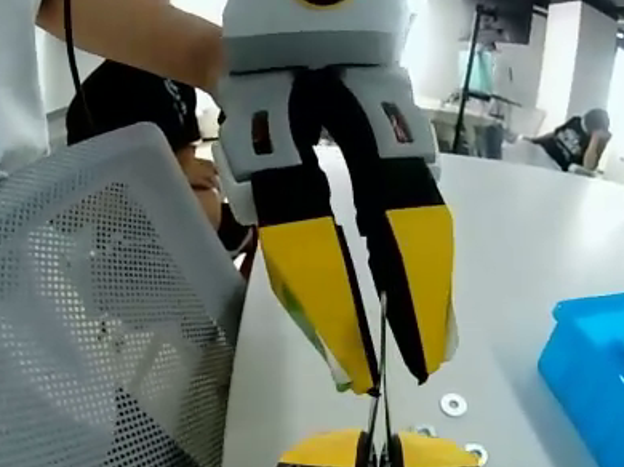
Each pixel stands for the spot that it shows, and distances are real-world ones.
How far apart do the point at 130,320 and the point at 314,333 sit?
0.484ft

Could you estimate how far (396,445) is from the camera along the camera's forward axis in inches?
3.50

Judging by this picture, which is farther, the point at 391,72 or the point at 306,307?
the point at 391,72

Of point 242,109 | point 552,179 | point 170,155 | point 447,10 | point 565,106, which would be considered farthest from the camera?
point 447,10

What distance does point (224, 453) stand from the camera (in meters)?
0.145

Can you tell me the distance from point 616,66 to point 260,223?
5.008 metres

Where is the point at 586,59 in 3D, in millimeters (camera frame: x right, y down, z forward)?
(2988, -2237, 2607)

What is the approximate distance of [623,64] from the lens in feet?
8.426

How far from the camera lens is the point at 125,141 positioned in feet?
0.677

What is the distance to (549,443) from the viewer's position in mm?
128

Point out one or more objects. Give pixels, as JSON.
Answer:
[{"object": "tweezers", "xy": [376, 415]}]

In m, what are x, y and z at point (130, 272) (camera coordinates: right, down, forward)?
(-0.116, 0.020, 0.192)

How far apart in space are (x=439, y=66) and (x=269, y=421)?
163.45 inches

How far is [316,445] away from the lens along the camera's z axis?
0.089 meters

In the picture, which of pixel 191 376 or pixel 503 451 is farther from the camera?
pixel 191 376

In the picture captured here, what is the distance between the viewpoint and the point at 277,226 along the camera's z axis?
0.091 meters

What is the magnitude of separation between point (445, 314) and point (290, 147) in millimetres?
69

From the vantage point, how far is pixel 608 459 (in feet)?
0.322
